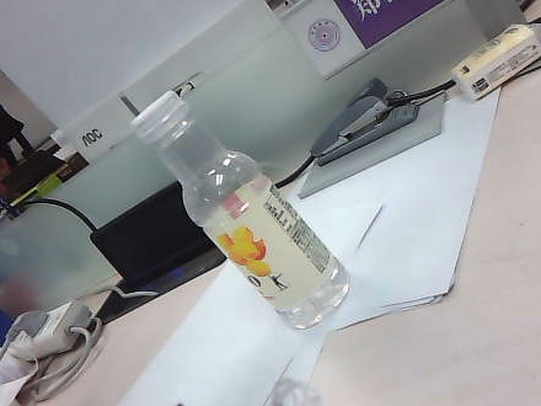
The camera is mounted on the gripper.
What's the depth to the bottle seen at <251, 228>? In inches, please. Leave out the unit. 15.6
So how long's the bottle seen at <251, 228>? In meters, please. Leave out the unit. 0.203
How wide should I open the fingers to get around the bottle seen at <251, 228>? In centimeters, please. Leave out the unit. 6.0
